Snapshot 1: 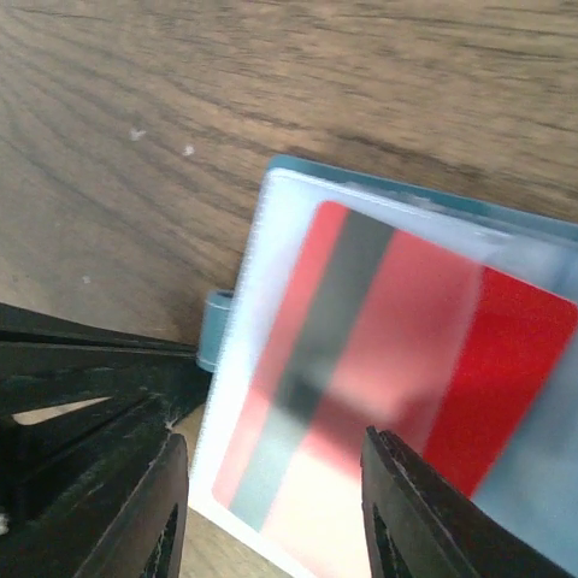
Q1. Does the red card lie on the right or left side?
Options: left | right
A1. right

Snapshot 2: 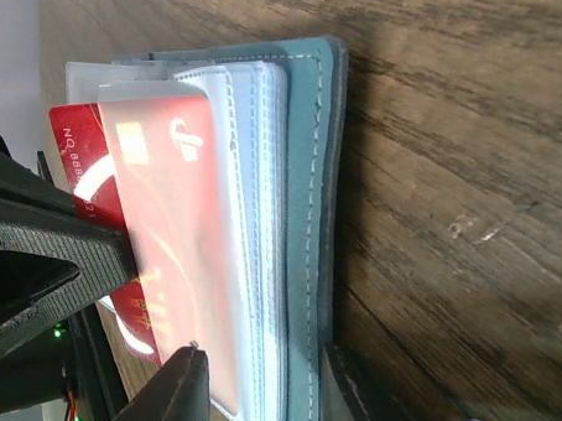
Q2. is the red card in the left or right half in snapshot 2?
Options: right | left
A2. left

